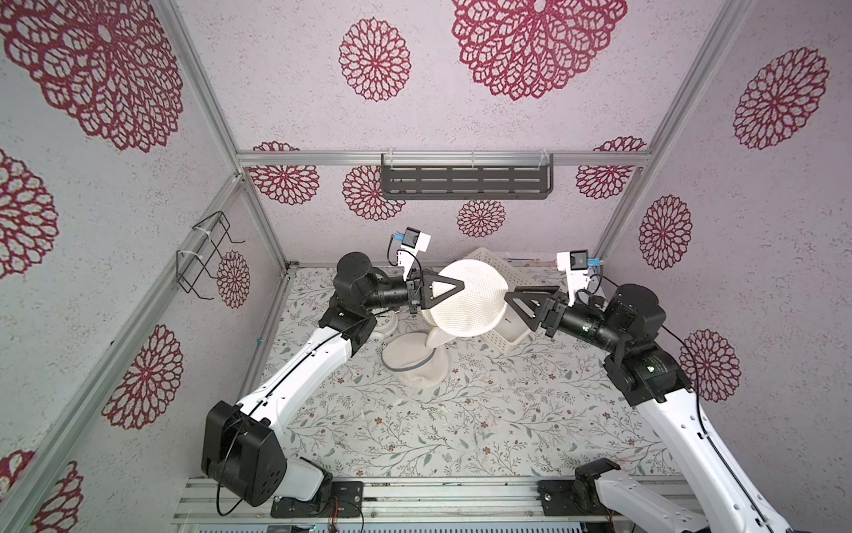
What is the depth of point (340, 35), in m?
0.748
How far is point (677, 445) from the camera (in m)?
0.439
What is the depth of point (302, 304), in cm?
112.1
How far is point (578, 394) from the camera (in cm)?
91.8
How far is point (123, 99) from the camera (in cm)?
61.0
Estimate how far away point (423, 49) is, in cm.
77.2
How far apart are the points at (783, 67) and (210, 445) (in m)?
1.156
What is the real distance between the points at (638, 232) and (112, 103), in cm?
132.5
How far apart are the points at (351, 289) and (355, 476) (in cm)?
51.8
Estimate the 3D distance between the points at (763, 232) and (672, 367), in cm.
43.8
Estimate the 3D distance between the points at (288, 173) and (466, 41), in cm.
60.3
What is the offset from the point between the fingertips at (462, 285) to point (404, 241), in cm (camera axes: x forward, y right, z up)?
-3.6, -10.5, 7.6
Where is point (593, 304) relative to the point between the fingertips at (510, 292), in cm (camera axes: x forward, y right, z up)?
-8.7, 10.9, -2.1
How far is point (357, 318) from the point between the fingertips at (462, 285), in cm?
20.1
